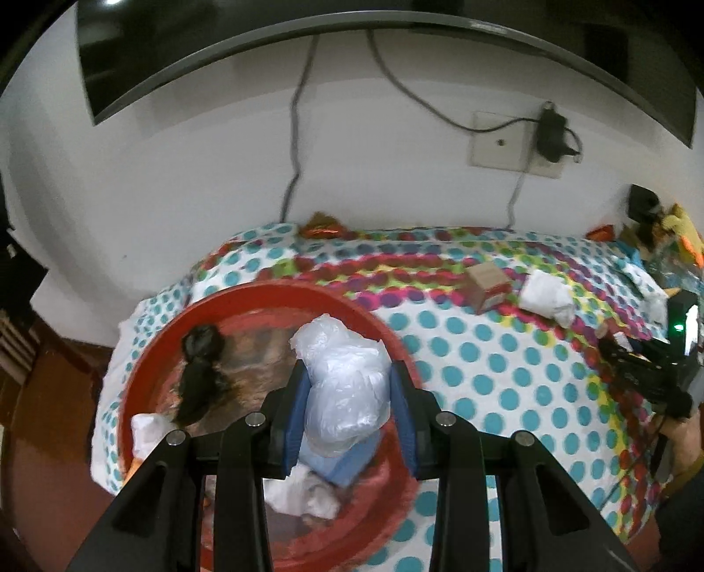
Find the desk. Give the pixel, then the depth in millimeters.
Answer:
(505,378), 247 millimeters

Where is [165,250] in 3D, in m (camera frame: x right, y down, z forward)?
(-0.397, -0.104, 0.477)

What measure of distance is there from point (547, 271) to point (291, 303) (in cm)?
38.1

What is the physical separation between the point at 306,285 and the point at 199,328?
136 mm

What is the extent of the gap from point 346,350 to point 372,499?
0.547 ft

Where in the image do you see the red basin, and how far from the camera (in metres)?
[148,354], 0.256 metres

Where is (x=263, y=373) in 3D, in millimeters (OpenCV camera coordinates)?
(-95, 81, 276)

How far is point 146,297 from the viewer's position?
602 millimetres

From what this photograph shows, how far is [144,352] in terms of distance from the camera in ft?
0.835

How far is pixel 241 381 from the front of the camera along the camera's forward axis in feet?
0.887

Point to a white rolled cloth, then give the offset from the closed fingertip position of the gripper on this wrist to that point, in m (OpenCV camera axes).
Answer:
[548, 295], offset (0.236, -0.039, 0.132)

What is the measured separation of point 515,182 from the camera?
0.343 m

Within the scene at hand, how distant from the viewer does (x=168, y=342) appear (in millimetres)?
280

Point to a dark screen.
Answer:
(302, 9)

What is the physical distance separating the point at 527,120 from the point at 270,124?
362 mm

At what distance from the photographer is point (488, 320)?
298mm

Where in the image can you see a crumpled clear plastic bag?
(346,383)

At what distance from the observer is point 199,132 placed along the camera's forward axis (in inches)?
11.89

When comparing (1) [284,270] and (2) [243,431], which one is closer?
(2) [243,431]

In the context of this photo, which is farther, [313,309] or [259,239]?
[259,239]

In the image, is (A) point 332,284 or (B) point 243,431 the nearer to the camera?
(B) point 243,431

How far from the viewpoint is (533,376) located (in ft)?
0.793
